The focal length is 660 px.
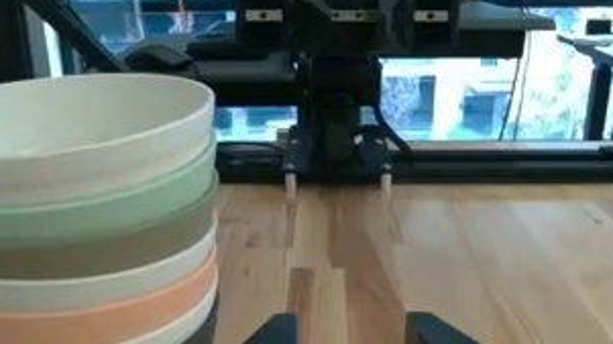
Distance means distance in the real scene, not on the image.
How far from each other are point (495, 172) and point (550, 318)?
0.324 metres

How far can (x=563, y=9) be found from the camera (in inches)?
152.67

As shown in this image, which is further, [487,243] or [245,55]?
[245,55]

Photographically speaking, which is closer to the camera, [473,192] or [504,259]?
[504,259]

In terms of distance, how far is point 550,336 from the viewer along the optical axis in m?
0.448

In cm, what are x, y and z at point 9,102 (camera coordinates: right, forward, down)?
(-15.7, 35.0, -3.6)

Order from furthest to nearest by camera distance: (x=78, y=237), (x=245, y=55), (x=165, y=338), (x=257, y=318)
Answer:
(x=245, y=55) → (x=257, y=318) → (x=165, y=338) → (x=78, y=237)

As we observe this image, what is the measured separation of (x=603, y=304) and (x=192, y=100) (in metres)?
0.348

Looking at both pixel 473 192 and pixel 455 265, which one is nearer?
pixel 455 265

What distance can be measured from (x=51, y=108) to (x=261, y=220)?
1.056 feet

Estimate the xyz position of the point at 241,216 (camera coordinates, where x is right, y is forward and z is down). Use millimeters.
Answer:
(-66, 670, 47)

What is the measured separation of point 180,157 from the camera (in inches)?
10.88

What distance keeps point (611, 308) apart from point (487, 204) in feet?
0.739

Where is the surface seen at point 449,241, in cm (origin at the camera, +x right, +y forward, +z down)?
(13.1, 60.8, 6.5)

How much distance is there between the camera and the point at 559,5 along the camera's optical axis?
3.875m

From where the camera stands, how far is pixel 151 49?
3.862ft

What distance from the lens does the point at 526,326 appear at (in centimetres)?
46.0

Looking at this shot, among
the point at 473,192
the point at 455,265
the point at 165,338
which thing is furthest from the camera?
the point at 473,192

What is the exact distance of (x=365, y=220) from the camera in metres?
0.655

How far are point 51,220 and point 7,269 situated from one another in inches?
1.07

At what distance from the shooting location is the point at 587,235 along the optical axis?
61.6 cm

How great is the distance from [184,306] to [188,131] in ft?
0.264

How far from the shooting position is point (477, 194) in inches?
28.84
